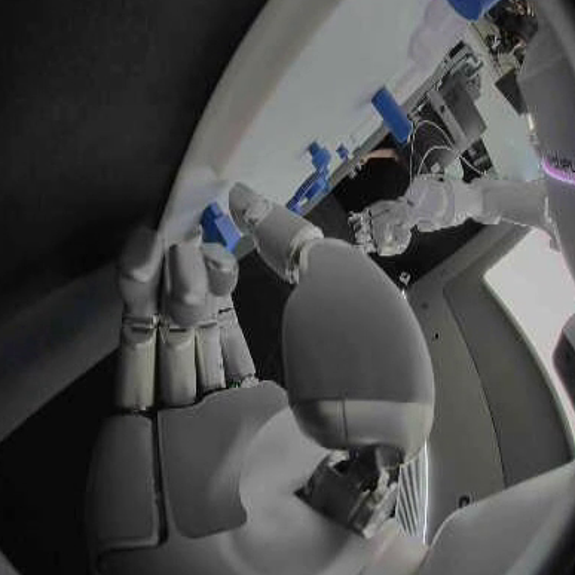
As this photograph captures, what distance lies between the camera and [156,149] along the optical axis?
5.8cm

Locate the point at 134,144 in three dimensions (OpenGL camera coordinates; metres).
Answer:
(-0.052, 0.039, -0.049)

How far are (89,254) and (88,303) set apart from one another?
0.043 meters

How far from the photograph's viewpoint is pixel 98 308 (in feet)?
0.325

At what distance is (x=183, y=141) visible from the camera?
0.217 feet

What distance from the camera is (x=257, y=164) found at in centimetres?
8.8

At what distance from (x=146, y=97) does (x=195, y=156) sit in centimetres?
3.1

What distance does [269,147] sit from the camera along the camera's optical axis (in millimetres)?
84

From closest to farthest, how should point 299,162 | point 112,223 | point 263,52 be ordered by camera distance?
point 263,52
point 112,223
point 299,162

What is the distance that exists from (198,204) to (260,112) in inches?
2.48

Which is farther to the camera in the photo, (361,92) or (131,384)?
(361,92)

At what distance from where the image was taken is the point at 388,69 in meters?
0.095

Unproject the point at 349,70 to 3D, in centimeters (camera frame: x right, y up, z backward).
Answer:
(3.2, 7.8, -6.9)

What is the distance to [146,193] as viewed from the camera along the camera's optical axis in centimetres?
7.1

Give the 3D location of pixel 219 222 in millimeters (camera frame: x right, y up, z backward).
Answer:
(-40, 31, -111)

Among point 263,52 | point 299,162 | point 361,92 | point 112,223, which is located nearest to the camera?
point 263,52

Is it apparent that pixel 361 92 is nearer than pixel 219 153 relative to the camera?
No

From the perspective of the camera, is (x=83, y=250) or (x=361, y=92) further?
(x=361, y=92)

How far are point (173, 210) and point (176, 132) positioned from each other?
0.036 metres

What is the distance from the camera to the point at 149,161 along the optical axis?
0.059 m

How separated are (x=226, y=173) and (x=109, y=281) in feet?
0.306

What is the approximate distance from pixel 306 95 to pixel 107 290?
144 millimetres

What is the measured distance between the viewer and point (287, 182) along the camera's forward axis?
201 millimetres
